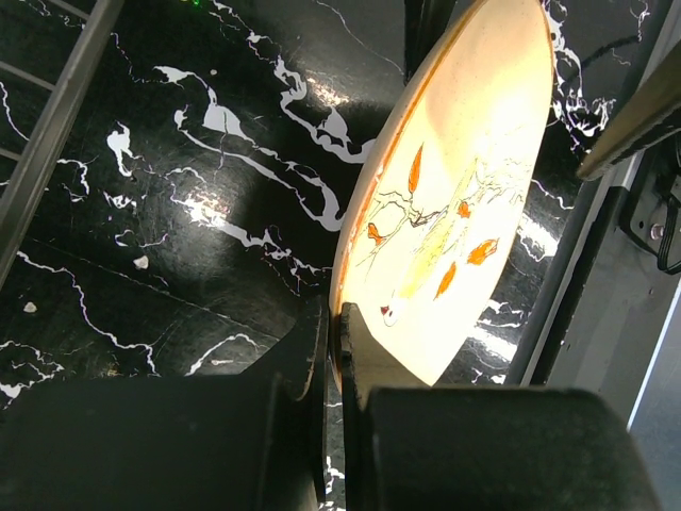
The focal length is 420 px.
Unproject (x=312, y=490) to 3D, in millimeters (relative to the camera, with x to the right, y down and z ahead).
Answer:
(-5, 39, 70)

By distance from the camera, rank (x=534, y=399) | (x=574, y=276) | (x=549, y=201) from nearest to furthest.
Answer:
(x=534, y=399) < (x=549, y=201) < (x=574, y=276)

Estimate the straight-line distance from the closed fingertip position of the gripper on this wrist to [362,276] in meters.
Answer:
0.02

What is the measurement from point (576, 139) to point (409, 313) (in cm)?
20.9

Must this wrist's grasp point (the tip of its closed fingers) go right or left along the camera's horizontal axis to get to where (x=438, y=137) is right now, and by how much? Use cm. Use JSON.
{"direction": "right", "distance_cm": 4.3}

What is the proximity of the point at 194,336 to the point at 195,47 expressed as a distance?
0.467 feet

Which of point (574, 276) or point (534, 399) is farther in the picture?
point (574, 276)

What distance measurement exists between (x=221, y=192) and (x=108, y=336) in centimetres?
8.8

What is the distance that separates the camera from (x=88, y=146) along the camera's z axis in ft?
0.60

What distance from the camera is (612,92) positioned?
32.7 cm

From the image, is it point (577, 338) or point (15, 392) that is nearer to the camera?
point (15, 392)

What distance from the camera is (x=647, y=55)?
0.34 metres

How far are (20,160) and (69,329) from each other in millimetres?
76

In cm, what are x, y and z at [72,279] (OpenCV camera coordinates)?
(-12.2, 0.9, 18.6)

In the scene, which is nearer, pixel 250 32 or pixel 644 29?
pixel 250 32

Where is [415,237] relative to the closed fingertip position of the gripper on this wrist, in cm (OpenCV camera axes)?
(3.7, -2.9, 4.7)

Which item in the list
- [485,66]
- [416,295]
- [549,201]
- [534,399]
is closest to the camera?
[534,399]

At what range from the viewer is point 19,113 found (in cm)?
17.2

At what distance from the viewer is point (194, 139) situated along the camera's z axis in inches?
7.95

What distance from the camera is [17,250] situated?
176mm

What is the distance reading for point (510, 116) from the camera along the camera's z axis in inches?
8.70

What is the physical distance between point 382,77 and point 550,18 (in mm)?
150

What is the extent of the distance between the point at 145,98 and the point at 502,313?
0.26 m

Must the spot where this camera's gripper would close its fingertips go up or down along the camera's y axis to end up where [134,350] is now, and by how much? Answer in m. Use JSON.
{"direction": "down", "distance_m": 0.025}

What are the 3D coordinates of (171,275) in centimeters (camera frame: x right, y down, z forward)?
(-8.4, 0.8, 20.4)

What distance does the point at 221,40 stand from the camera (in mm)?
203

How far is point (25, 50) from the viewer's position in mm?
171
